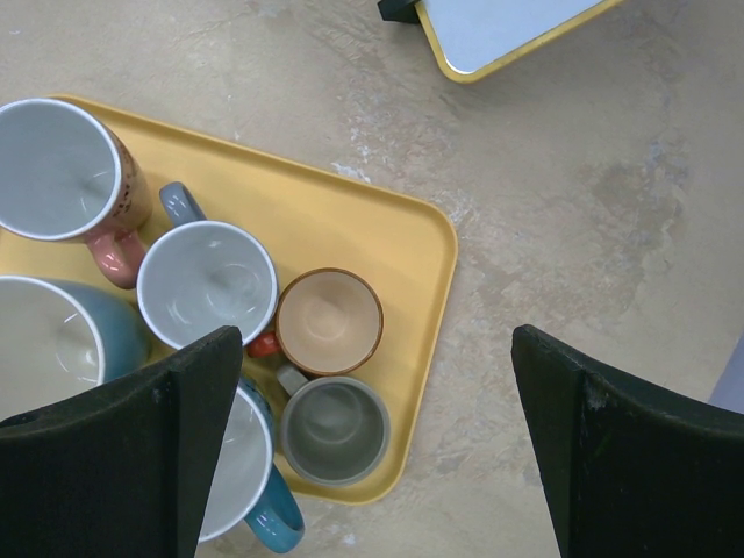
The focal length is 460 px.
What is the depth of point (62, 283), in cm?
21.7
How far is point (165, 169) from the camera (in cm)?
31.1
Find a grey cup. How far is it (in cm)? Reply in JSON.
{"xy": [334, 419], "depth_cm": 32.0}
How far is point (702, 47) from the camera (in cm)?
38.4
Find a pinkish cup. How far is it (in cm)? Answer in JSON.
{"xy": [73, 186], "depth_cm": 27.9}
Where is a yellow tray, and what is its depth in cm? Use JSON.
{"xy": [314, 217], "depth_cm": 32.7}
